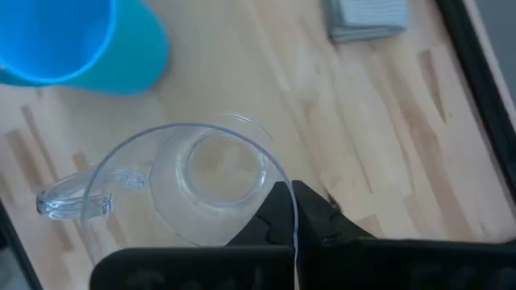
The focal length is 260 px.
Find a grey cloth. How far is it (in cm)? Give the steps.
Location: (363, 19)
Endpoints: (327, 21), (407, 21)
Apparent size = 407 - 327 = 80 px
True size: about 10.2 cm
Distance from the camera = focal length * true size / apparent size = 260 * 10.2 / 80 = 33.1 cm
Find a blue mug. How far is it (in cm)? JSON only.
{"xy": [117, 51], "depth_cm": 15.9}
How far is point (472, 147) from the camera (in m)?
0.368
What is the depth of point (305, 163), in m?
0.384
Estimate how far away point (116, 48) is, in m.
0.157
